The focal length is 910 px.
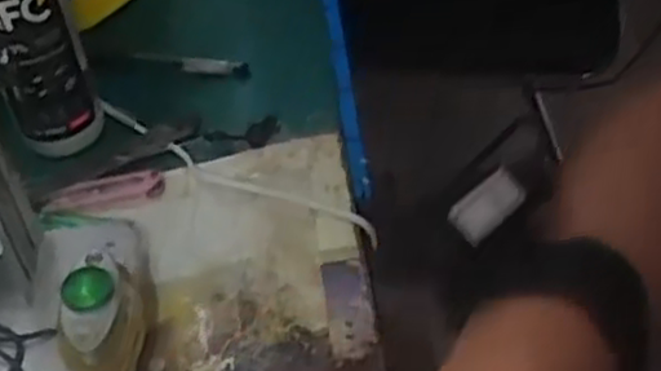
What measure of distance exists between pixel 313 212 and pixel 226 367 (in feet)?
0.31

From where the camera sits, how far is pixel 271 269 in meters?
0.47

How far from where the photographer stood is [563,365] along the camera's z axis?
1.024 feet

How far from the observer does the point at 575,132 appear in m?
1.09

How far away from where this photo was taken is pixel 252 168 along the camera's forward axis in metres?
0.50

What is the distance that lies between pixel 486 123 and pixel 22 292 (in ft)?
2.99

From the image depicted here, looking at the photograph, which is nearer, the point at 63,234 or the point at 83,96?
the point at 63,234

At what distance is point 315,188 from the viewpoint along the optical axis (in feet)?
1.59

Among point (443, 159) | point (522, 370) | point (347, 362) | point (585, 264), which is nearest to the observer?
point (522, 370)

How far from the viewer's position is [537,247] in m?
0.35

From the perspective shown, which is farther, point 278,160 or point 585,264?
point 278,160

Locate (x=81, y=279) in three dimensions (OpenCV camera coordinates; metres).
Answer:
(-0.111, 0.042, 0.403)

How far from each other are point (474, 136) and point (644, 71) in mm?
282

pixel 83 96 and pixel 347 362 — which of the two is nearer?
pixel 347 362

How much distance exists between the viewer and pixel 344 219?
47.5 cm

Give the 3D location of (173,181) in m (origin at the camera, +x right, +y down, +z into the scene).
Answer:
(-0.089, -0.002, 0.511)

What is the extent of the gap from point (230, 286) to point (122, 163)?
0.370 feet

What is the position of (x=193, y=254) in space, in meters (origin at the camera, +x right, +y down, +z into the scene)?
(-0.072, 0.036, 0.475)

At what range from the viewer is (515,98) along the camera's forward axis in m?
1.23

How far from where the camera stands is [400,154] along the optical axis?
1307mm

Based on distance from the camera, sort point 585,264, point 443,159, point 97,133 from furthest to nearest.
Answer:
point 443,159 → point 97,133 → point 585,264

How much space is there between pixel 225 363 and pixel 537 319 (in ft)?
0.54

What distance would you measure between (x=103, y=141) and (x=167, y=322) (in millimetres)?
143
